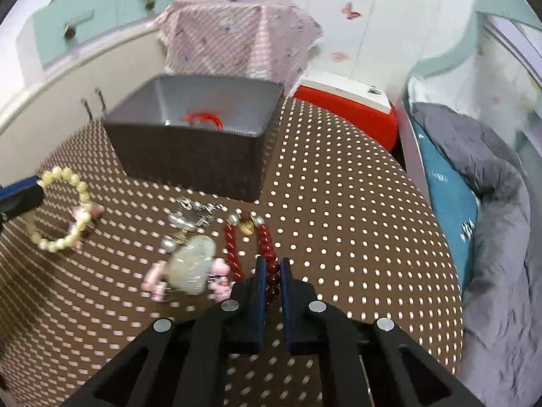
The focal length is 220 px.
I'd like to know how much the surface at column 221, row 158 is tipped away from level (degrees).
85
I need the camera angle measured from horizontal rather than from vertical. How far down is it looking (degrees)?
53
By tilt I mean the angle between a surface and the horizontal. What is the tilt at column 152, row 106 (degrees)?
89
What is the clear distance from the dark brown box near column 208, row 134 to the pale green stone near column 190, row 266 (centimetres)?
4.2
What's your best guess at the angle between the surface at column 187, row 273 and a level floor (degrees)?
12
